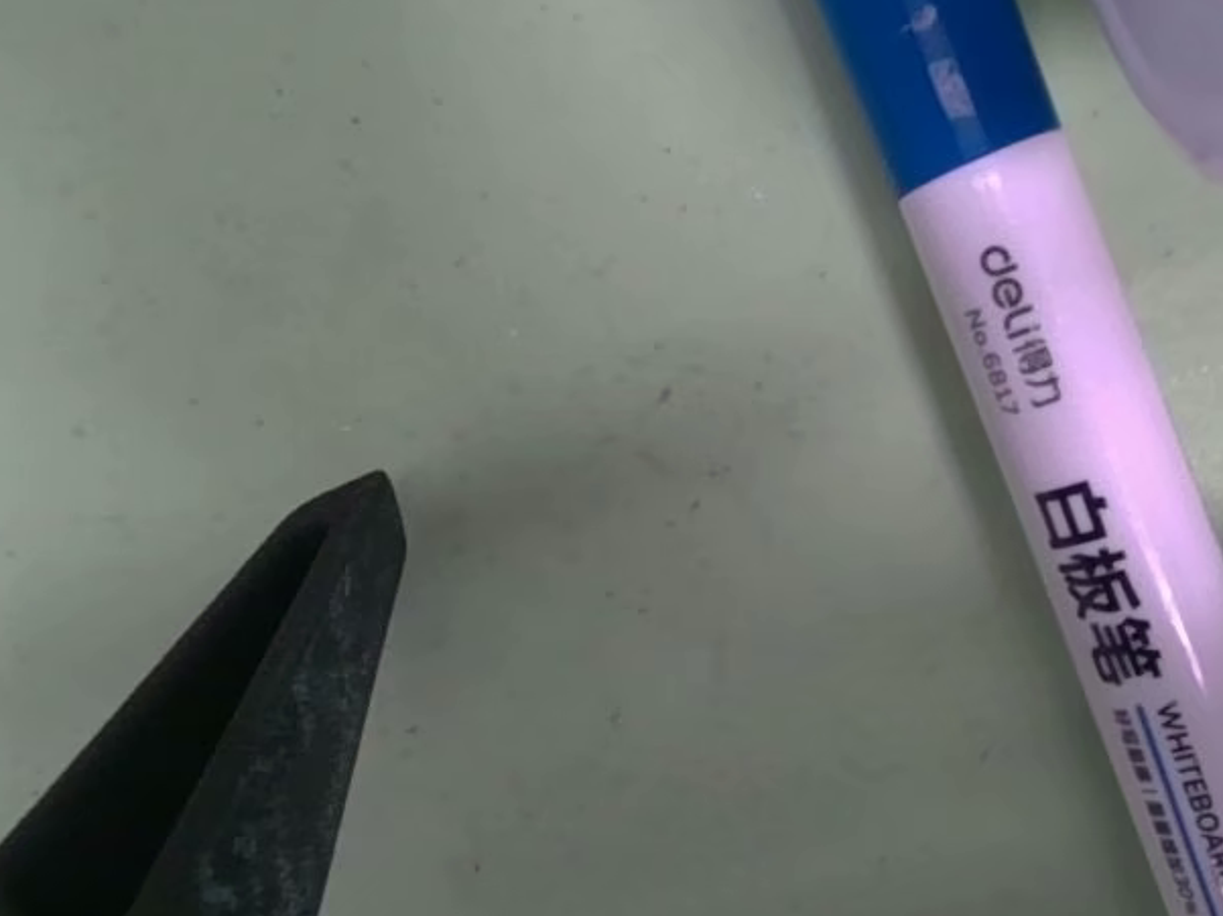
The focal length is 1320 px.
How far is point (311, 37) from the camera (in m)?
0.124
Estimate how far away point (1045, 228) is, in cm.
11.1
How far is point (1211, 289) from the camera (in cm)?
12.5
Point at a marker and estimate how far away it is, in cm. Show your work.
Position in the image: (1130, 581)
Endpoints: (1028, 543), (1193, 480)
Size in pixels = sqrt((1193 - 1028)^2 + (543 - 480)^2) = 177 px
True size: about 1.5 cm
Distance = focal length * true size / size in pixels = 1320 * 1.5 / 177 = 11.2 cm
